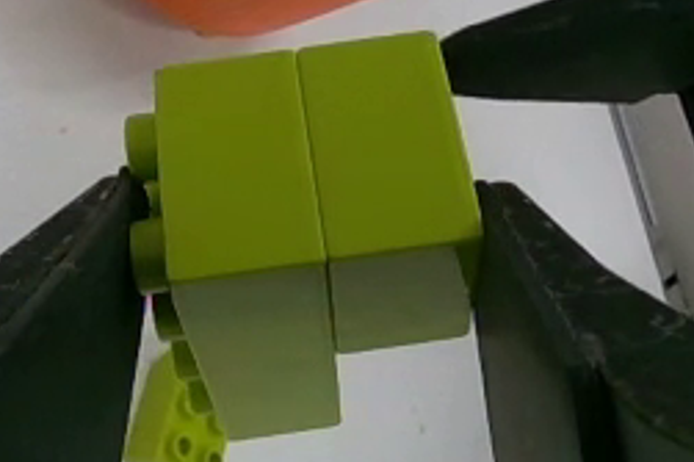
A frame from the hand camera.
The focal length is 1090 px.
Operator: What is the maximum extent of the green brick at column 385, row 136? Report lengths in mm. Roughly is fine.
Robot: About 42 mm.
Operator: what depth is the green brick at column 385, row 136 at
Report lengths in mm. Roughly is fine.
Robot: Approximately 136 mm.
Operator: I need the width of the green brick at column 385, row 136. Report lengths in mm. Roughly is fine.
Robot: roughly 18 mm
